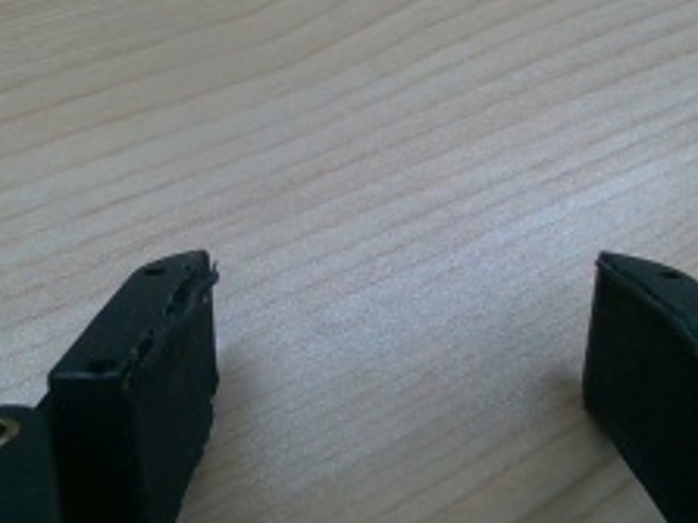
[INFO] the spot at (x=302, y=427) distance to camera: 0.106 metres
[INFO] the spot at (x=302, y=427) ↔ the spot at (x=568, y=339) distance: 0.046 metres
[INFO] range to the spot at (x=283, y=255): 0.121 metres
